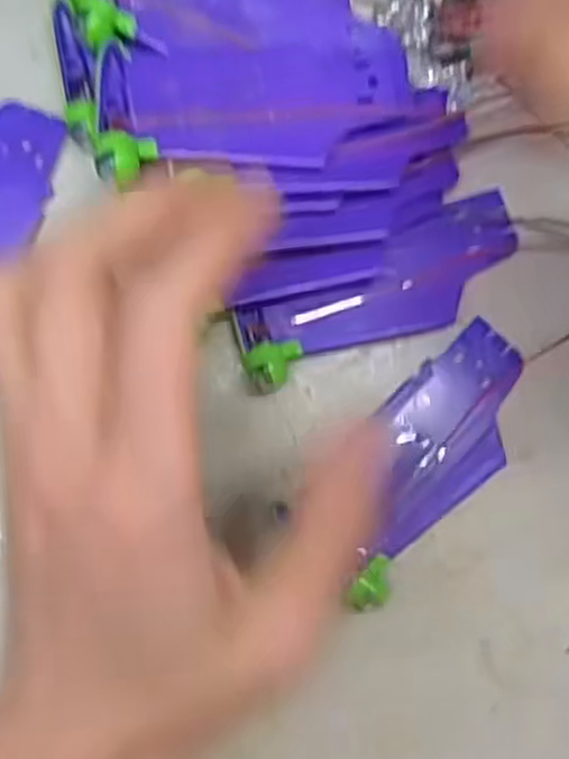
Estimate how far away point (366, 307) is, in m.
0.247
